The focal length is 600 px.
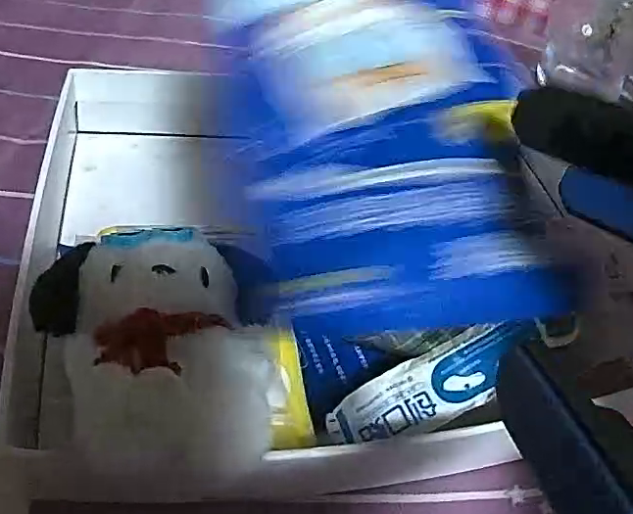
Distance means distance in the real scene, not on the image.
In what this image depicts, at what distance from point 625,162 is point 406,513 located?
0.133m

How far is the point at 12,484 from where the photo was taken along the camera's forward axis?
16.6cm

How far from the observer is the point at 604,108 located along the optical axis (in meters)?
0.126

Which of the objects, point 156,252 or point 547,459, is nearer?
point 547,459

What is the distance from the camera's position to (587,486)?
0.082 m

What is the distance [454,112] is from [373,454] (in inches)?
4.03

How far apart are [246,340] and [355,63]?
8.8 cm

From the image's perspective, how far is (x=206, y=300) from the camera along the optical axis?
0.158 meters

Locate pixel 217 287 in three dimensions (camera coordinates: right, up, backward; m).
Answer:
(-0.027, -0.009, -0.166)

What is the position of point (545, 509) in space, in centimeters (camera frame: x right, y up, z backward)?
(8.6, -9.6, -19.9)

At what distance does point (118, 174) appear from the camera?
273 mm

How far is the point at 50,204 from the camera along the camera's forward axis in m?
0.220

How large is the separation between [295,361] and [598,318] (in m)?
0.113

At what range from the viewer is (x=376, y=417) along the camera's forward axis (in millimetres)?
200

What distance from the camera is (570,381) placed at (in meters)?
0.100

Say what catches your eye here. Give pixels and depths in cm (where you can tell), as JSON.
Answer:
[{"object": "blue snack pouch", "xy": [390, 189]}, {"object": "white plush dog", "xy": [155, 326], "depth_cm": 14.0}, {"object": "white box", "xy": [76, 140]}, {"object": "small white-and-blue packet", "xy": [419, 395], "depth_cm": 20.1}]

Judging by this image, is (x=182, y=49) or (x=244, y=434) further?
(x=182, y=49)

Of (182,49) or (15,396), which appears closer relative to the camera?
(15,396)
